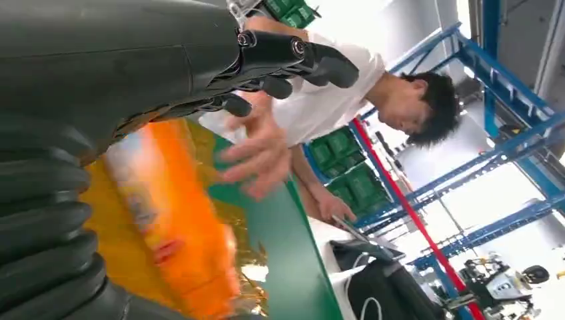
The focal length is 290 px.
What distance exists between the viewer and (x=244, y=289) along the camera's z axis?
1.231 ft

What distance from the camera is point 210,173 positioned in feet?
1.48

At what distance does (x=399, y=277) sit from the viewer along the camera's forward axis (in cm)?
61.4
